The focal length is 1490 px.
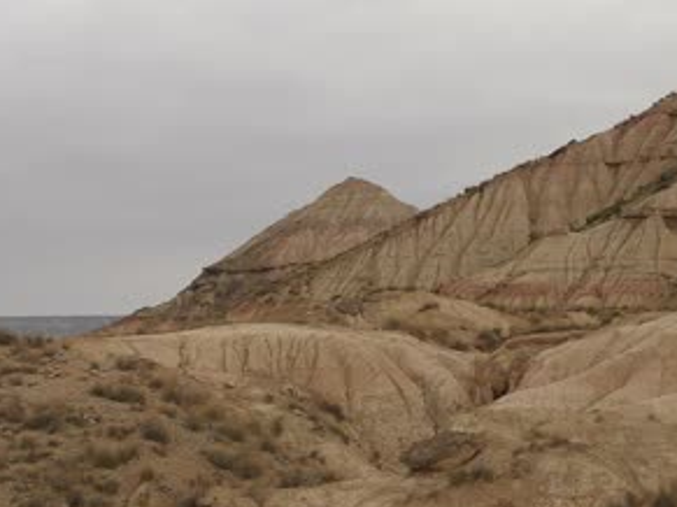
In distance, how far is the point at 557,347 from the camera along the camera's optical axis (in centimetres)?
5410

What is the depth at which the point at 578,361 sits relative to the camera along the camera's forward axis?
1976 inches

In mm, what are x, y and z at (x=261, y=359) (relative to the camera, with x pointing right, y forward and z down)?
(-2718, 52993, 3753)

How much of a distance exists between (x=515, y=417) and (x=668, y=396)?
851 centimetres

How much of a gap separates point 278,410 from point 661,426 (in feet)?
42.2

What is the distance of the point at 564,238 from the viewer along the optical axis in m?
79.6

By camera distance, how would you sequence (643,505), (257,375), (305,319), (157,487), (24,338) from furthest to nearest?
(305,319) > (257,375) > (24,338) > (157,487) > (643,505)

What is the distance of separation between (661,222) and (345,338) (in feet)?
87.8

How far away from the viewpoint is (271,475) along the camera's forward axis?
3380 centimetres

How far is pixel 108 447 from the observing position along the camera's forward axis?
33243 mm

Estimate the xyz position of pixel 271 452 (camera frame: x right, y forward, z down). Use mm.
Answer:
(-1645, 36464, 4854)

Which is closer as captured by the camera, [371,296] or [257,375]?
[257,375]

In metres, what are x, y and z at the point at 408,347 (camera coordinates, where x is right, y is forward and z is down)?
(2.59, 55.28, 3.49)

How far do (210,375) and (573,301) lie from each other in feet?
100

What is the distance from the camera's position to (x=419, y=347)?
2234 inches

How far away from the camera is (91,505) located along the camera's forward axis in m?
30.8

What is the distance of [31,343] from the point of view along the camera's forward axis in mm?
42661

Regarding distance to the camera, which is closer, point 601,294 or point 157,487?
point 157,487

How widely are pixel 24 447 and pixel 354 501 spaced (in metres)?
8.31

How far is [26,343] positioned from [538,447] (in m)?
18.8

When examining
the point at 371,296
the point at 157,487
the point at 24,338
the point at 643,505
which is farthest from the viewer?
the point at 371,296

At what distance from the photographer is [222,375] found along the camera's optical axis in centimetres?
4791

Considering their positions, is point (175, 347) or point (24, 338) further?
point (175, 347)
